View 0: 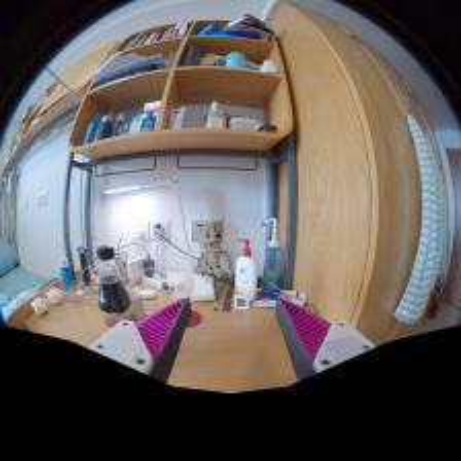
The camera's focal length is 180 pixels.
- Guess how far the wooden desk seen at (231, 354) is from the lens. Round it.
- approximately 0.31 metres
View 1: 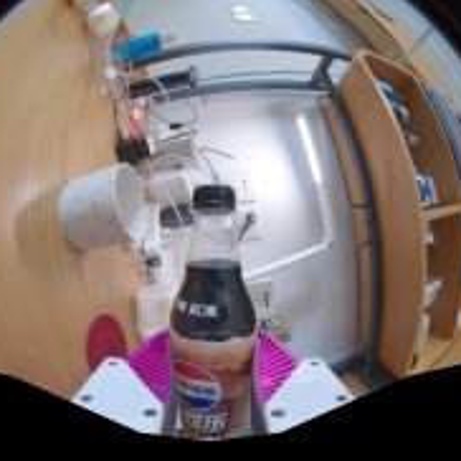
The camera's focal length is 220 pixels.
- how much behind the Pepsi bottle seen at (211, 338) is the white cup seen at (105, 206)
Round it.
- approximately 0.07 metres
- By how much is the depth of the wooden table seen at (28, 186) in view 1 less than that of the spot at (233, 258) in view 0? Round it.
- 0.67 metres
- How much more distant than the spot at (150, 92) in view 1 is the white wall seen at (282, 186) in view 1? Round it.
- approximately 0.18 metres
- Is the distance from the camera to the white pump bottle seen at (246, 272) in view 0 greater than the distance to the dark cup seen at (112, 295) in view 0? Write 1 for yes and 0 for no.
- 1
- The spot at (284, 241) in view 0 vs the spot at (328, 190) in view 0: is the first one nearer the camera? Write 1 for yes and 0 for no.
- 0
